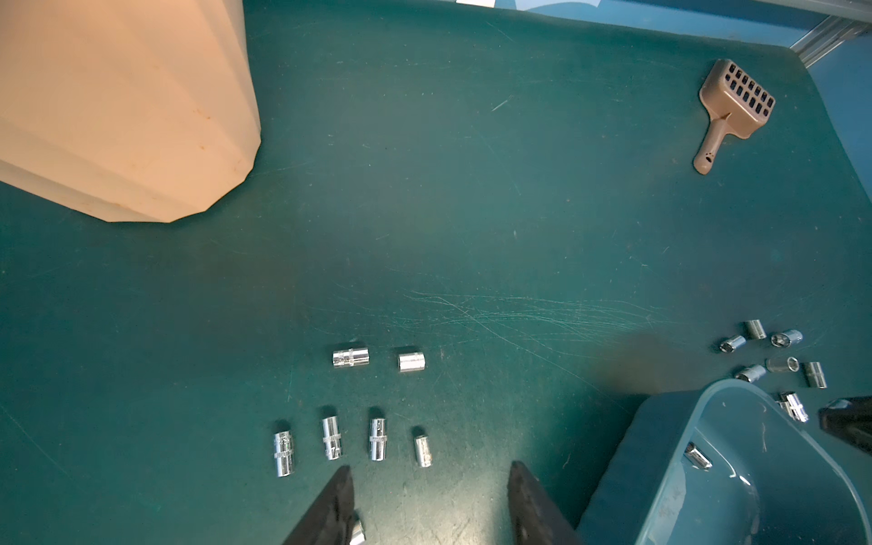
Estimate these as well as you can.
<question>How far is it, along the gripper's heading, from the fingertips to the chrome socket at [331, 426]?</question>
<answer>approx. 3.2 inches</answer>
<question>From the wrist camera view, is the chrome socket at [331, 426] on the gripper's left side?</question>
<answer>yes</answer>
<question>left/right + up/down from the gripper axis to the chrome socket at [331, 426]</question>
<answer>left by 2.6 inches / down by 3.3 inches</answer>
